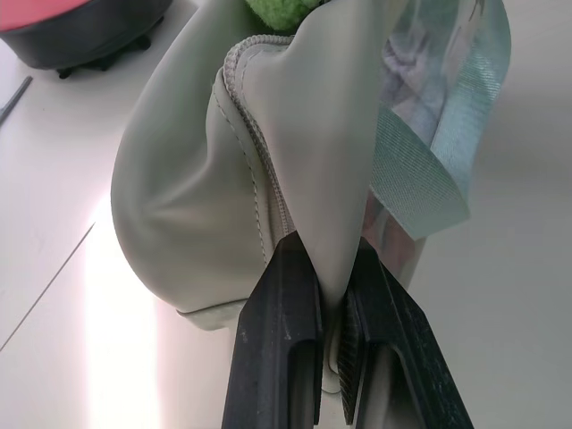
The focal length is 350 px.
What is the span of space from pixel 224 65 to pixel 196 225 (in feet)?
0.147

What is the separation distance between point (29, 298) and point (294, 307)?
0.863 feet

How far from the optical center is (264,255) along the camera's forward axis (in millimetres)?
108

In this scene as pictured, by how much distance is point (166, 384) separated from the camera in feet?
0.649

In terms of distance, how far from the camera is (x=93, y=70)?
1.228 ft

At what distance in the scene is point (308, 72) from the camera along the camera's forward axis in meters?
0.071

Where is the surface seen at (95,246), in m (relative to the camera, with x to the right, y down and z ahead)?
(-0.140, 0.022, 0.257)

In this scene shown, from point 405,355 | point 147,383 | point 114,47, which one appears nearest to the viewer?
point 405,355

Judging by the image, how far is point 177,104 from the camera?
0.097 meters

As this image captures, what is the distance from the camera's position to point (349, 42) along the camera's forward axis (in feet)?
0.225

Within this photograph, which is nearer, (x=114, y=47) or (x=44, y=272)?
(x=44, y=272)

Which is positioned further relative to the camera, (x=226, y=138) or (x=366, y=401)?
(x=226, y=138)

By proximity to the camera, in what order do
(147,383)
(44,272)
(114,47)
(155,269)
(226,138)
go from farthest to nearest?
1. (114,47)
2. (44,272)
3. (147,383)
4. (155,269)
5. (226,138)

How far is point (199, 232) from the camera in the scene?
4.14 inches

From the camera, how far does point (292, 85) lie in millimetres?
71

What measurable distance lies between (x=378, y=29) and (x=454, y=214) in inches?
2.58

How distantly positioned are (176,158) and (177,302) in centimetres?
5.6

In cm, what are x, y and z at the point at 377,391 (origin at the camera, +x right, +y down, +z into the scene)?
(1.6, 3.2, 6.3)

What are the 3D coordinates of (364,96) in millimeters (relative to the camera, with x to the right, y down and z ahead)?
(15, -23, 67)

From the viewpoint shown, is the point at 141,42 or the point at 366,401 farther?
the point at 141,42

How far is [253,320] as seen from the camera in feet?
0.203

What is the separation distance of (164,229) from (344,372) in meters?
0.065

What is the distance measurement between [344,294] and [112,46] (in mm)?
366
